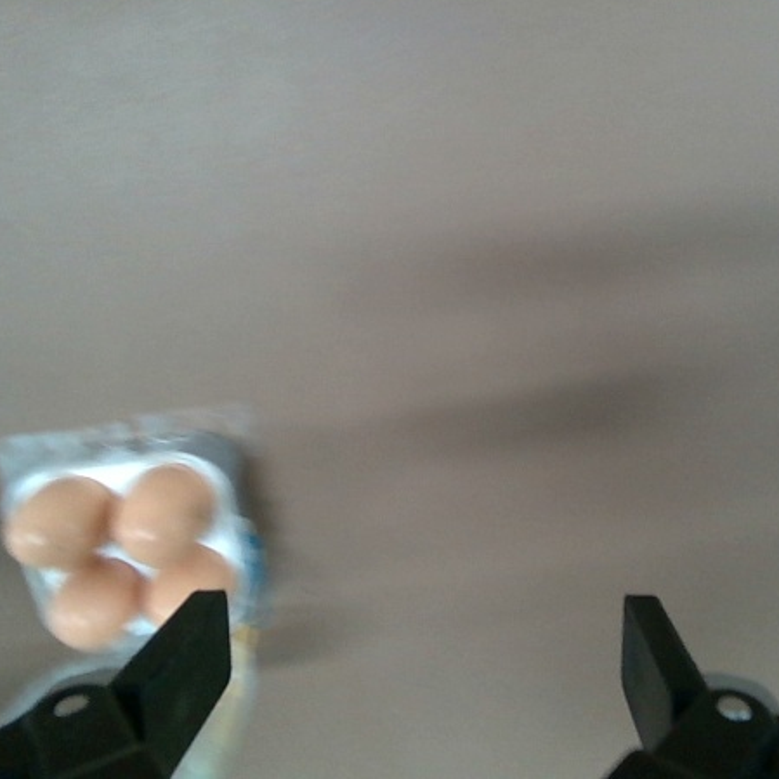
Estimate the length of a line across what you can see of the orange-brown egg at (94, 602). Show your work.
Actual size: about 3.4 cm
Endpoints: (66, 581), (123, 624)
Size in pixels = sqrt((123 - 66)^2 + (624 - 581)^2) = 71 px
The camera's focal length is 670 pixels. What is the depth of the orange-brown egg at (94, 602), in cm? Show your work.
Depth = focal length * actual size / size in pixels = 670 * 3.4 / 71 = 32.1 cm
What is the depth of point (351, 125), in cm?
31.2
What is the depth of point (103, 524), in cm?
31.8
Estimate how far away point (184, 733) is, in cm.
12.7
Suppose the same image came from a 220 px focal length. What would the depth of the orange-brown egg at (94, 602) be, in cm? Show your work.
Depth = focal length * actual size / size in pixels = 220 * 3.4 / 71 = 10.5 cm
